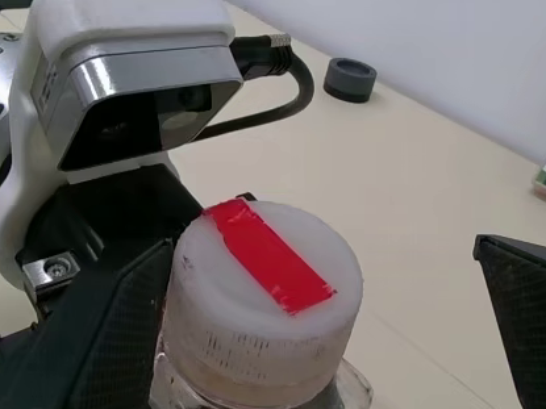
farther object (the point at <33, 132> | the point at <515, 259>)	the point at <33, 132>
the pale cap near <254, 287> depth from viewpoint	10.0 cm
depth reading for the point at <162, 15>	11.7 cm
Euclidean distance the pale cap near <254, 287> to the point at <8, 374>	4.9 cm
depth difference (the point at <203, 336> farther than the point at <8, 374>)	4.0 cm
